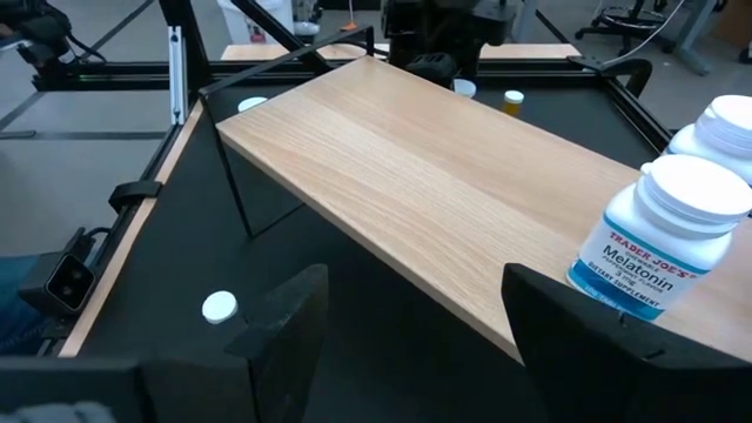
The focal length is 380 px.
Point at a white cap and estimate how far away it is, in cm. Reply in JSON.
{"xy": [220, 303], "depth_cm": 30.7}
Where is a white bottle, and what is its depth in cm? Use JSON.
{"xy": [659, 240], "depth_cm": 16.9}
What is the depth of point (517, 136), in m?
0.326
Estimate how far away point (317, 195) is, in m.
0.273
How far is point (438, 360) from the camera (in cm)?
33.9
